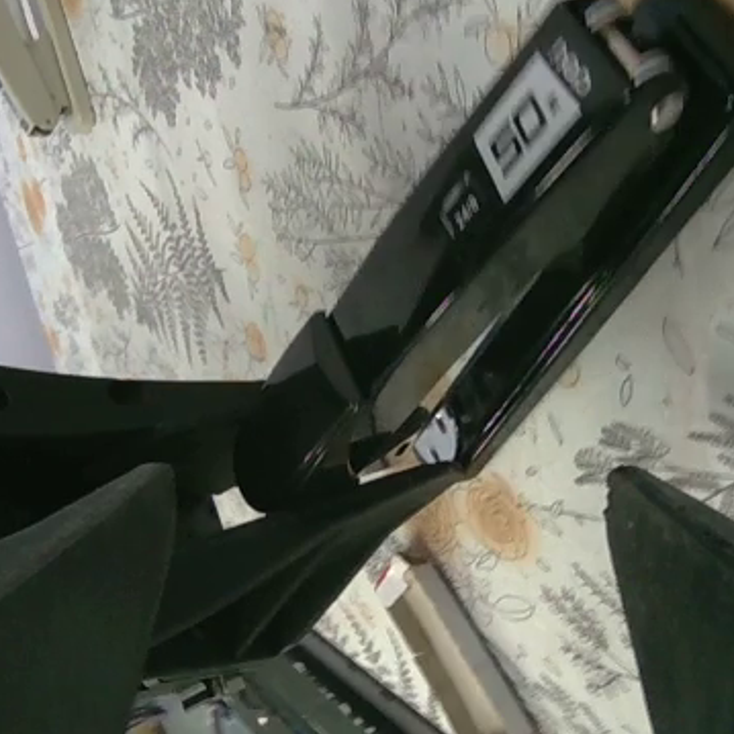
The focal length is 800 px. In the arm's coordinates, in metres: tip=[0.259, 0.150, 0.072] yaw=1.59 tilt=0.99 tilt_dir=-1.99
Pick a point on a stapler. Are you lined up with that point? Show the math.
Stapler: pixel (25, 41)
Where the gripper would land, going straight down: (624, 381)
Offset right in the image ≈ -0.380 m
Offset up in the image ≈ 0.044 m
Image right, in the arm's axes = (cos(yaw), sin(yaw)) = (cos(1.59), sin(1.59)) = (-0.019, 1.000)
Image up, in the arm's axes = (-sin(yaw), cos(yaw)) = (-1.000, -0.019)
Move = offset right × image right + offset up × image up = -0.380 × (-0.019, 1.000) + 0.044 × (-1.000, -0.019) = (-0.037, -0.381) m
New position = tip + move = (0.259, 0.150) + (-0.037, -0.381) = (0.222, -0.231) m
Length of the move = √((-0.037)² + (-0.381)²) = 0.383 m
Lined up (within 0.02 m)? 0.383 ≥ 0.02, so no
